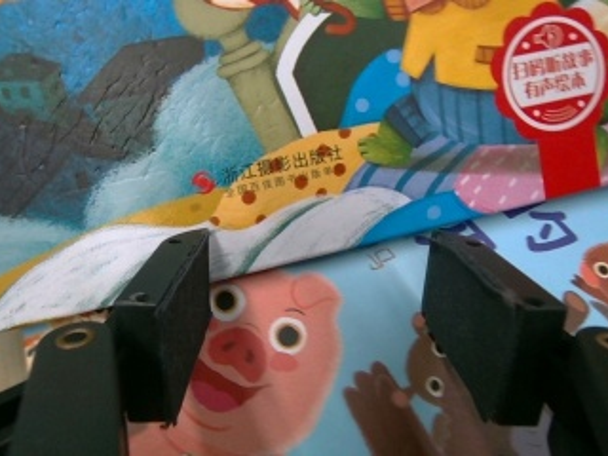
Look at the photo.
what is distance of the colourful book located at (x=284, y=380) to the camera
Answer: Somewhere near 3.8 in.
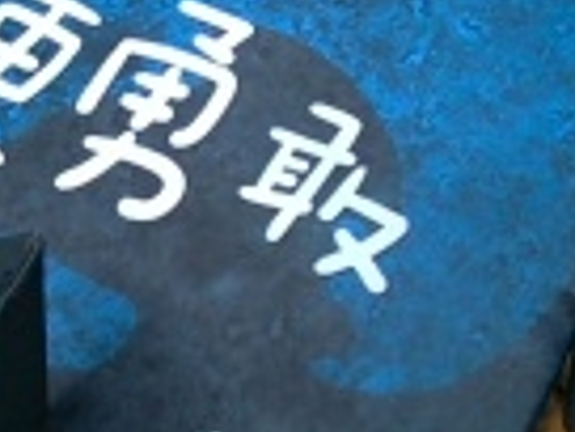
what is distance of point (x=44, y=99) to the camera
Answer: Somewhere near 4.5 in.
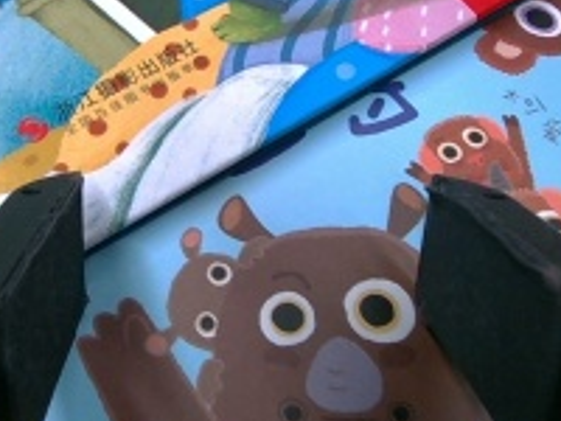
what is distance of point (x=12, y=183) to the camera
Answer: Somewhere near 3.6 in.
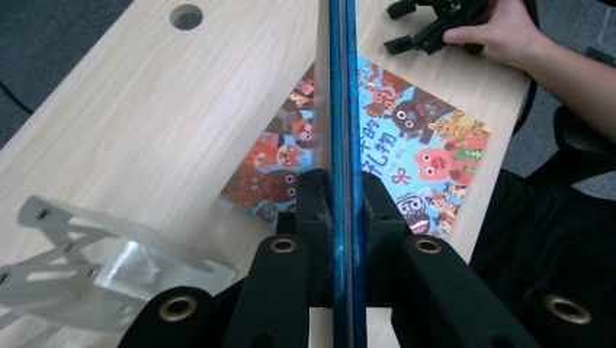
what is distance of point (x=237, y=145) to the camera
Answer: Somewhere near 16.8 in.
